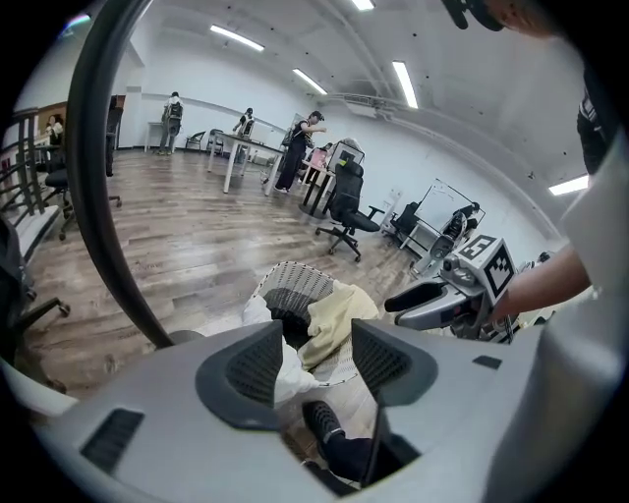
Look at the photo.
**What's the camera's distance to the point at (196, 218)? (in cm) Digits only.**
111.5

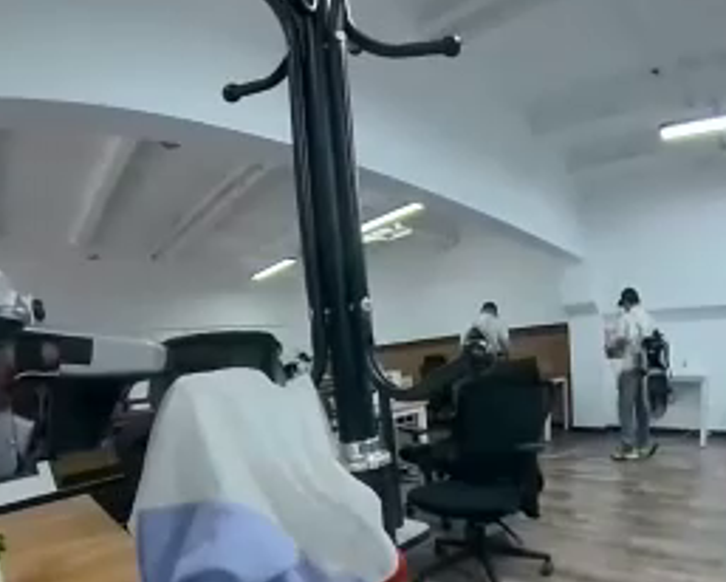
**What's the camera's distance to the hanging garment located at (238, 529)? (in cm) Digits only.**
22.7

